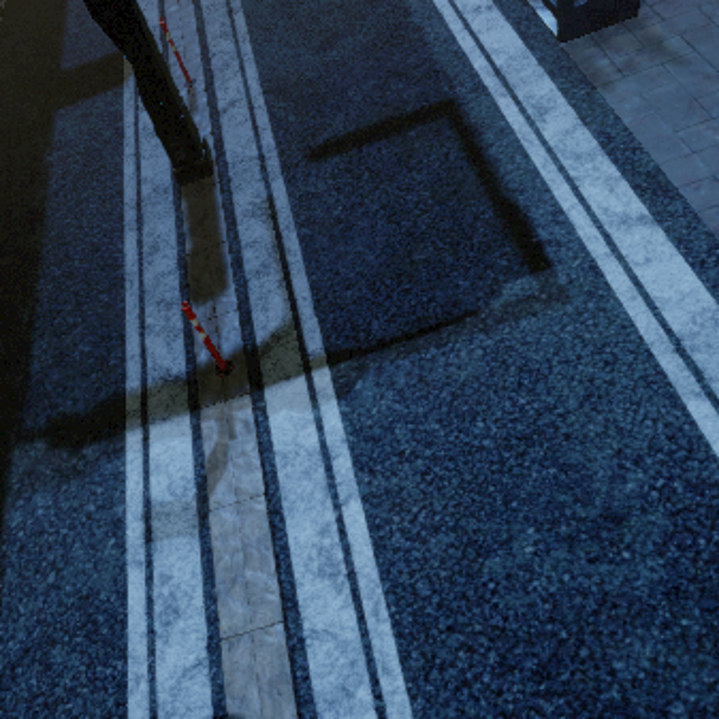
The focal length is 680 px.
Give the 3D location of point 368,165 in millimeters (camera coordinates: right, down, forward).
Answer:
(90, -2333, 8945)

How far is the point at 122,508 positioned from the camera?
6.40 metres

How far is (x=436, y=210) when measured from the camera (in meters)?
8.08

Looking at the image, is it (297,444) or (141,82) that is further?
(141,82)

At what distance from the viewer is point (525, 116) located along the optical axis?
877 cm

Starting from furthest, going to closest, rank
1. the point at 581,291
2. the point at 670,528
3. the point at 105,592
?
the point at 581,291 → the point at 105,592 → the point at 670,528

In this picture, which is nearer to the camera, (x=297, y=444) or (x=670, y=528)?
(x=670, y=528)

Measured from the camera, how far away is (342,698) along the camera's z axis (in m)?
4.77

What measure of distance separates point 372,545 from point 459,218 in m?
3.98

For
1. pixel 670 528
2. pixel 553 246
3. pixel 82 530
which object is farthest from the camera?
pixel 553 246

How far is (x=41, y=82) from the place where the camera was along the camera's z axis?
13.0 metres

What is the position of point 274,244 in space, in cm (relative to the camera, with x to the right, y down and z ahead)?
(-103, -131, 841)

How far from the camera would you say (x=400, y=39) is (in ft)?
35.1

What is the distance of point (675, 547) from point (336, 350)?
11.9 feet

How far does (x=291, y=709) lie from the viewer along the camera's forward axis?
4.78 metres

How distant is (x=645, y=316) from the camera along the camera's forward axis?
6.41m

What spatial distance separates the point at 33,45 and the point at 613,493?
14.1 meters

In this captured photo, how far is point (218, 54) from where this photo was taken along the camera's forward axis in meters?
11.9

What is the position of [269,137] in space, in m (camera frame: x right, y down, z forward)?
(-1.25, -2.96, 9.92)

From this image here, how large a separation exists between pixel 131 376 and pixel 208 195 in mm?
2997

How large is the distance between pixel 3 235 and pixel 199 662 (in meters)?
7.48

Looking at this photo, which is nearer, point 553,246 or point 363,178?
point 553,246

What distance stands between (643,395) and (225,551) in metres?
3.84
